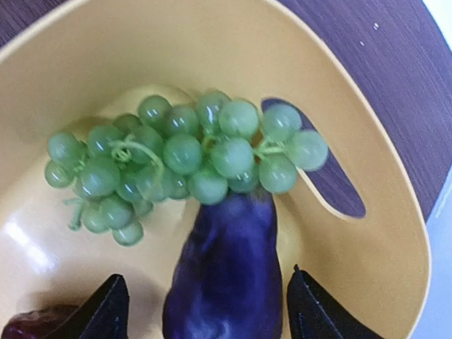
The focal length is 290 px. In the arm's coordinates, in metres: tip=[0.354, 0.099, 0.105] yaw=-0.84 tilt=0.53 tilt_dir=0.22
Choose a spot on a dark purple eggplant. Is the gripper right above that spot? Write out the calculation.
Dark purple eggplant: at (225, 295)
Where the gripper would land: (179, 241)
Error right in the picture ≈ 0.017 m
Error up in the picture ≈ -0.022 m
Picture right, in the arm's axes = (cos(yaw), sin(yaw)) = (cos(-0.84), sin(-0.84)) = (0.667, -0.745)
Picture up, in the arm's axes = (-sin(yaw), cos(yaw)) = (0.745, 0.667)
Move = error right × picture right + error up × picture up = 0.017 × (0.667, -0.745) + (-0.022) × (0.745, 0.667) = (-0.005, -0.027) m
Target = tip + move = (0.354, 0.099) + (-0.005, -0.027) = (0.349, 0.072) m
Distance to move = √((-0.005)² + (-0.027)²) = 0.027 m
Lined up (within 0.02 m)? 0.027 ≥ 0.02, so no
